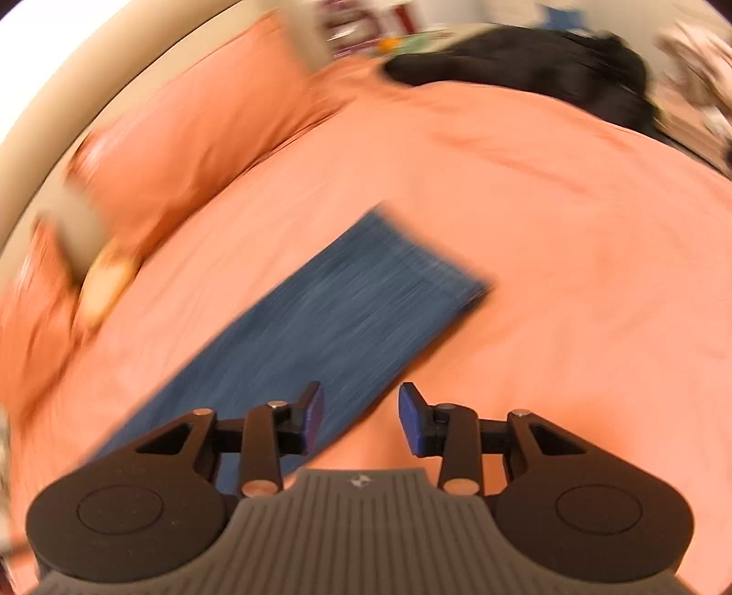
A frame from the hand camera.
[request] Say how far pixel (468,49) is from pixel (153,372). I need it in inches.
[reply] About 42.5 inches.
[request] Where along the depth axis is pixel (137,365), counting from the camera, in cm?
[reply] 50.9 centimetres from the camera.
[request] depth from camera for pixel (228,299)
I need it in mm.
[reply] 498 millimetres.
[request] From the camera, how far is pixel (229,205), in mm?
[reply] It's roughly 644 millimetres from the lens.
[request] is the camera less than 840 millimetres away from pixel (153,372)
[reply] yes
